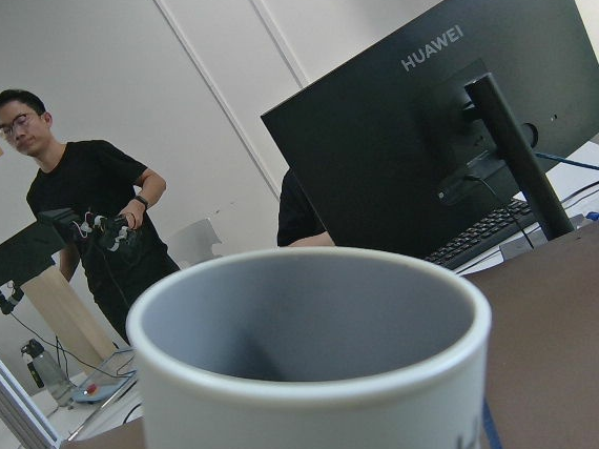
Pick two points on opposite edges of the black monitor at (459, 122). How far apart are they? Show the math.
True size ≈ 31.3 cm
Endpoints: (400, 29), (507, 197)
Size in the image = √((507 − 400)² + (197 − 29)²) = 199 px
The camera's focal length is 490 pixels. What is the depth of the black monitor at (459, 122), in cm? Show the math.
Depth = focal length × true size / size in the image = 490 × 31.3 / 199 = 77.1 cm
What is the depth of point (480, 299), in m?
0.119
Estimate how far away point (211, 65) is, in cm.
256.3
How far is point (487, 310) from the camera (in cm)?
11.5
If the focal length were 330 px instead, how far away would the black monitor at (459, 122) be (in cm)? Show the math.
Depth = focal length × true size / size in the image = 330 × 31.3 / 199 = 51.9 cm
